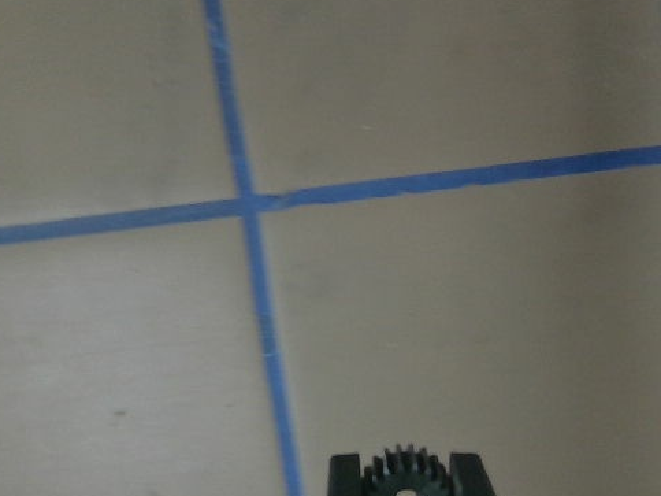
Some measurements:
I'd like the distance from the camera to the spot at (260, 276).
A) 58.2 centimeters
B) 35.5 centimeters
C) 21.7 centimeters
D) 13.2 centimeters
B
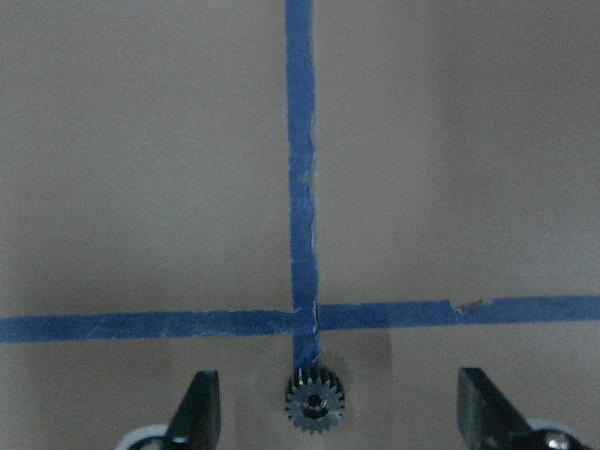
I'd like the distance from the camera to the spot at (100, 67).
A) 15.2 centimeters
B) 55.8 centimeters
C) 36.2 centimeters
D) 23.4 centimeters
A
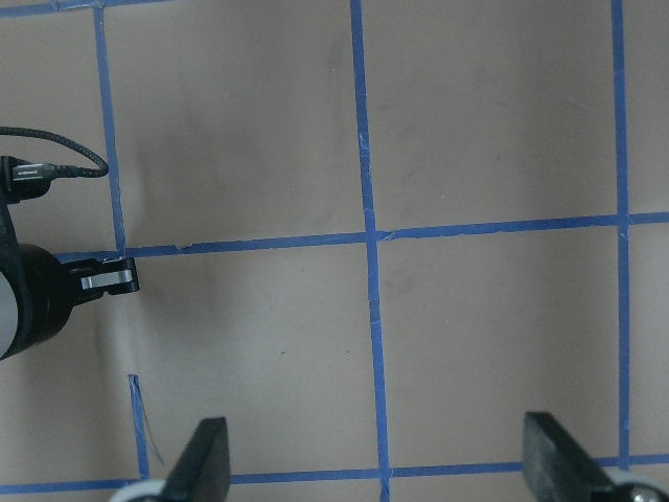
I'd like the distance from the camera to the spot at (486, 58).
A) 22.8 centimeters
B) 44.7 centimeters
B
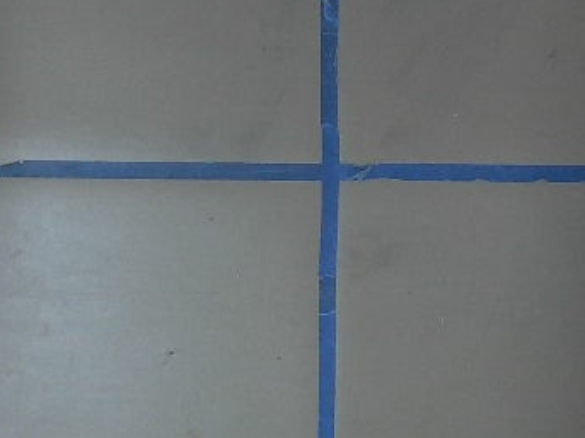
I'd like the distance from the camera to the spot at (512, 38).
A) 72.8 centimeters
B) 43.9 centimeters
B
